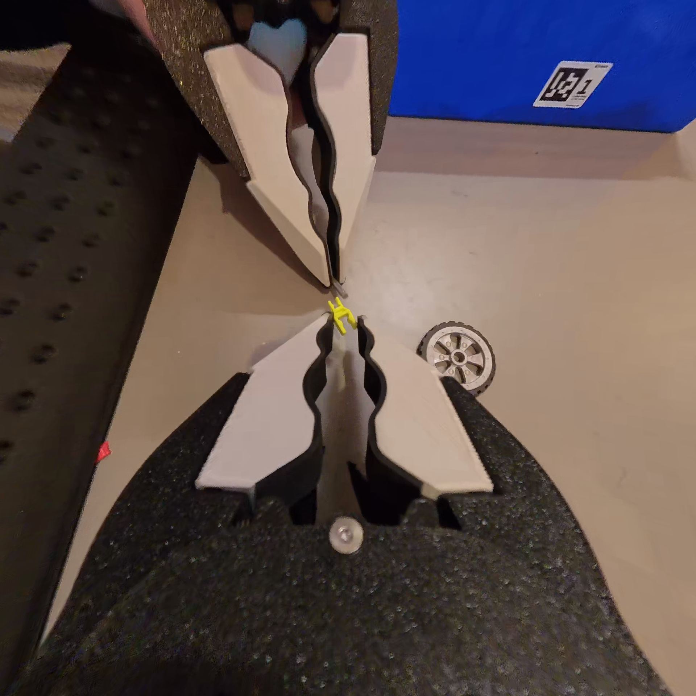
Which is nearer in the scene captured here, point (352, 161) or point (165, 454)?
point (165, 454)

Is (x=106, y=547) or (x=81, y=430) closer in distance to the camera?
(x=106, y=547)

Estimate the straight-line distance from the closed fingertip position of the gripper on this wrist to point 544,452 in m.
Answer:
0.13

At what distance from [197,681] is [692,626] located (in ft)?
0.74

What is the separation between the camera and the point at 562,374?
0.579 ft

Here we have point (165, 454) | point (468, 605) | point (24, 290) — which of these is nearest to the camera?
point (468, 605)

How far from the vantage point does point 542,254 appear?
0.21 meters

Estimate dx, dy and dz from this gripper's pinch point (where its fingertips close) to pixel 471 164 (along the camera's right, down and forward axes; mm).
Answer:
(96, -129, 77)

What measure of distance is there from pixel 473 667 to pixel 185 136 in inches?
10.95

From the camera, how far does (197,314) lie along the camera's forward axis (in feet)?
0.56

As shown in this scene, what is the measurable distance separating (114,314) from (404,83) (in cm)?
24.9

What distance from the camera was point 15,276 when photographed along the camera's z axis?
147mm

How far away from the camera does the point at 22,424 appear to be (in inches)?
4.96

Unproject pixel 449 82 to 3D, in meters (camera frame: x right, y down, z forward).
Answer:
(0.075, -0.196, 0.215)

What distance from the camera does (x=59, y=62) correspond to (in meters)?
0.21

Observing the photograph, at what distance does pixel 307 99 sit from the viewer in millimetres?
126

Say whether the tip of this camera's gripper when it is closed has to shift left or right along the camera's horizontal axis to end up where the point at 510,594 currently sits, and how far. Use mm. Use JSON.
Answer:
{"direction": "right", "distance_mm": 24}

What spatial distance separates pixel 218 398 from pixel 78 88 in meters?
0.26

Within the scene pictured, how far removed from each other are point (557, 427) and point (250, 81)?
22.0 centimetres

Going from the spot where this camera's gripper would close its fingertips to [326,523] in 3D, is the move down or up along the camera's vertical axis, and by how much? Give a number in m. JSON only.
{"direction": "down", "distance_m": 0.100}

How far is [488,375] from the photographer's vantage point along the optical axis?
0.541 feet

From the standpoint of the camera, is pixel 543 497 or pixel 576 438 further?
pixel 576 438

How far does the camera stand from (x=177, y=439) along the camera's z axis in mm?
73

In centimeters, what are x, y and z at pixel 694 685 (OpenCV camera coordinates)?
(15.4, 15.1, 13.0)

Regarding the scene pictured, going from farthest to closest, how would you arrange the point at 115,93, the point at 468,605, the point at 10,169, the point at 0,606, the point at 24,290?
the point at 115,93, the point at 10,169, the point at 24,290, the point at 0,606, the point at 468,605

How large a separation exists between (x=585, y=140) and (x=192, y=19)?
0.30 meters

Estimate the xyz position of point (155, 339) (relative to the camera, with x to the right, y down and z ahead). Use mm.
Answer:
(-108, -5, 163)
